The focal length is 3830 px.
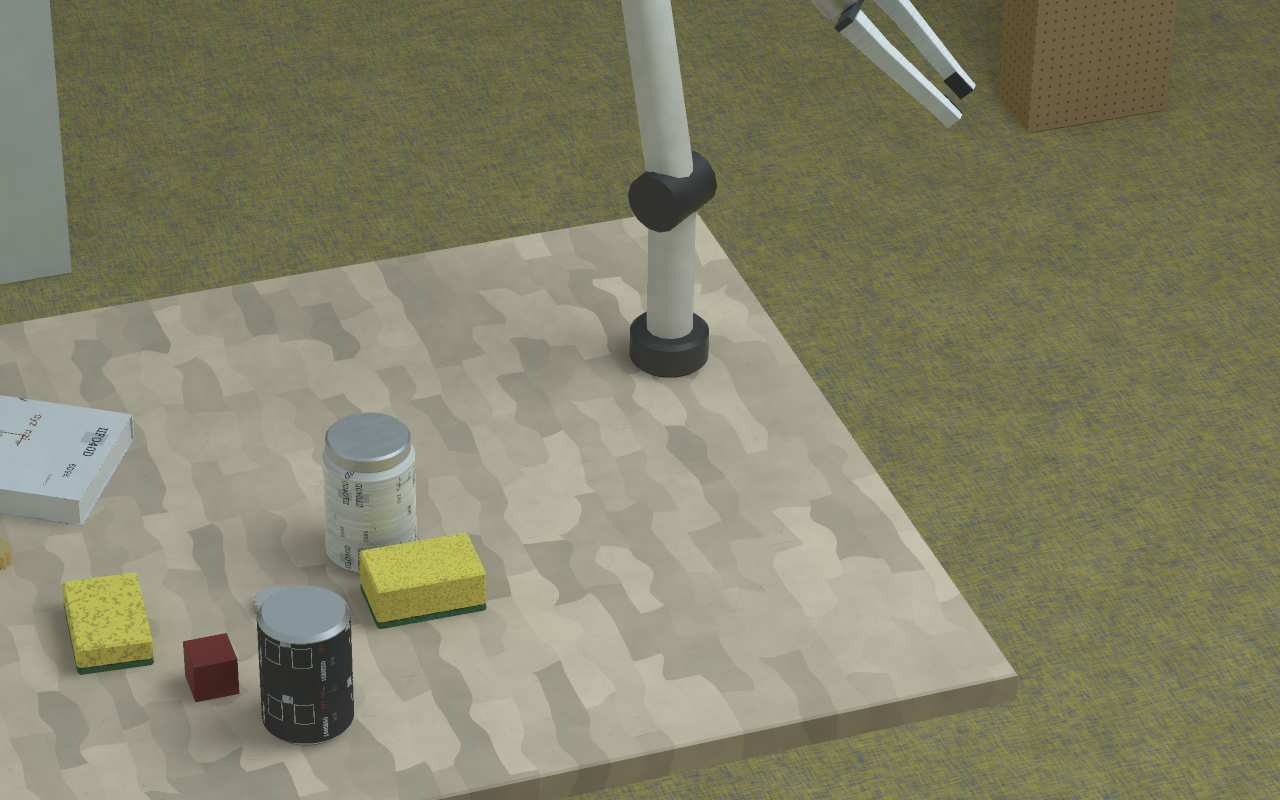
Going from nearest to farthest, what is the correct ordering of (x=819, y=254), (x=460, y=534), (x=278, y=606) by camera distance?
1. (x=278, y=606)
2. (x=460, y=534)
3. (x=819, y=254)

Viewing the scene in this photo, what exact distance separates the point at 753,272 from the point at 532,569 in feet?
5.93

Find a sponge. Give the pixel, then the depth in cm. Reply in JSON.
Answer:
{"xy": [107, 623], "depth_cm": 314.5}

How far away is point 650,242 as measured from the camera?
3.45 meters

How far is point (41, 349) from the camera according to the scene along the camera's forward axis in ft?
11.57

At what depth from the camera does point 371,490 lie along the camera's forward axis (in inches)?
125.73

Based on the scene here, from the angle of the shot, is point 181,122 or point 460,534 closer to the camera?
point 460,534

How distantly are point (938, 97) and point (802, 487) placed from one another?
40.0cm

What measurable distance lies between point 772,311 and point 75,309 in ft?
2.94

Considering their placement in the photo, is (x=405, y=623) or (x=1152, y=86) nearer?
(x=405, y=623)

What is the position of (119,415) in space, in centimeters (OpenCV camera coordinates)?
(-46.1, 1.4, 339.4)

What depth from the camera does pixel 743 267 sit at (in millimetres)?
5032

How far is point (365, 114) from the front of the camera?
5349mm

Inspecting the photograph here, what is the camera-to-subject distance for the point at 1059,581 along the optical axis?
4472mm

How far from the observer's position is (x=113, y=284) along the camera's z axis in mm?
4975

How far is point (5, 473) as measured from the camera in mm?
3318

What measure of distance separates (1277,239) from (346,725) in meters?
2.36

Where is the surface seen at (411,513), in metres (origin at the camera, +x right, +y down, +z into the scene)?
(-0.193, 0.096, 3.236)
